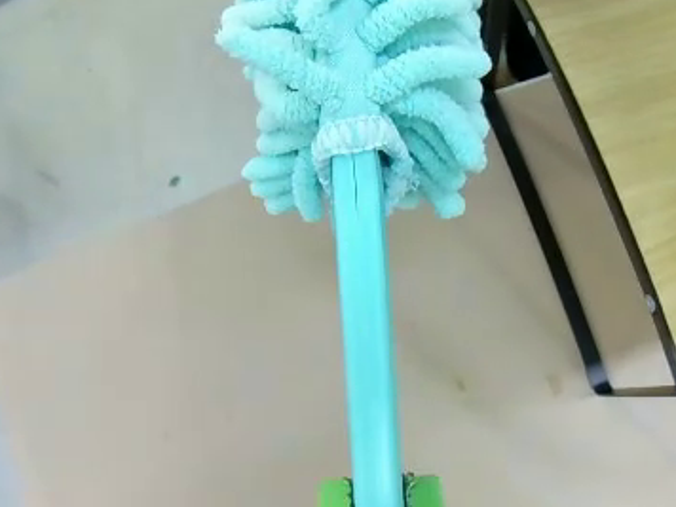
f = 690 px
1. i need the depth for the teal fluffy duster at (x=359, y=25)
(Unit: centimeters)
Roughly 13.3 cm.
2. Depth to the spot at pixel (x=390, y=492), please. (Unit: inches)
Somewhere near 4.8 in.
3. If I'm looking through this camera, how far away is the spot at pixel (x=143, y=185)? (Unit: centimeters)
That's 145.6 cm.
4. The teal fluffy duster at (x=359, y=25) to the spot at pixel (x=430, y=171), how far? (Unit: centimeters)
I get 3.5 cm.
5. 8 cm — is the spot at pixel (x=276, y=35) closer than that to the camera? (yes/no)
No
